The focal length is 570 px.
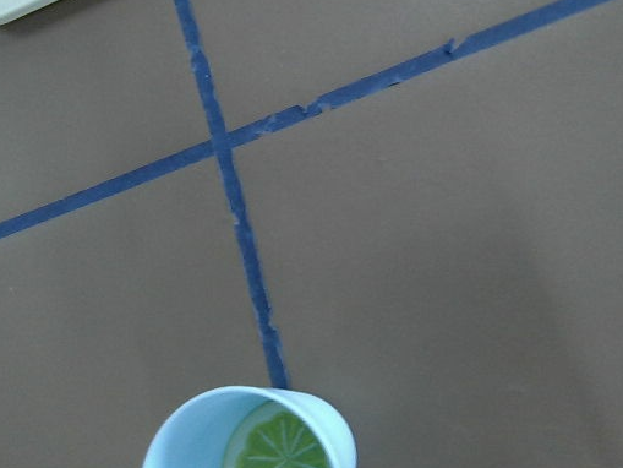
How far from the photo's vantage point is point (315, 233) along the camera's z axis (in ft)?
0.958

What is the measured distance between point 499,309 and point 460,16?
14.8 centimetres

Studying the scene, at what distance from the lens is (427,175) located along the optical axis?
0.930 ft

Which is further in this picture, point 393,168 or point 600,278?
point 393,168

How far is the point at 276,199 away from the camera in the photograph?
30.0 cm

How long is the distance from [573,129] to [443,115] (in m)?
0.059

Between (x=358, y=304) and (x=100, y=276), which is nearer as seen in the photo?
(x=358, y=304)

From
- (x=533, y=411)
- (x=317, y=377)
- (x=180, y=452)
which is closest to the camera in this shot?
(x=180, y=452)

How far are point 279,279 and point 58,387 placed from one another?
14.3 centimetres

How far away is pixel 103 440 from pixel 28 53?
0.245 metres

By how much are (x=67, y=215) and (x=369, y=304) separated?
18.6cm

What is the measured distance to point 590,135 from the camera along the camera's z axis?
0.269 metres

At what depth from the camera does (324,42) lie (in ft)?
1.012

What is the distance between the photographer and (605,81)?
0.271 metres

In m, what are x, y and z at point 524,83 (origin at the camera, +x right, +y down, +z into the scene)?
(0.103, -0.073, 0.280)

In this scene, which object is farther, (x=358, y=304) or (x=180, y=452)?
(x=358, y=304)

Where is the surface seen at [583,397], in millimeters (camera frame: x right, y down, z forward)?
(118, 71, 252)

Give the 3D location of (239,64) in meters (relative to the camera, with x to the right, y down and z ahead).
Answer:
(-0.041, -0.096, 0.318)

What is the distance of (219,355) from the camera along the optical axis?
11.54 inches

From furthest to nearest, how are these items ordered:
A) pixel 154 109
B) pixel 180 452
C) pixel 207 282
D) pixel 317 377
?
pixel 154 109 → pixel 207 282 → pixel 317 377 → pixel 180 452

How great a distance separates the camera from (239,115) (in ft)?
1.028

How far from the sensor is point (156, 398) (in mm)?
298

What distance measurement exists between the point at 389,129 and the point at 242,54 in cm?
9.6
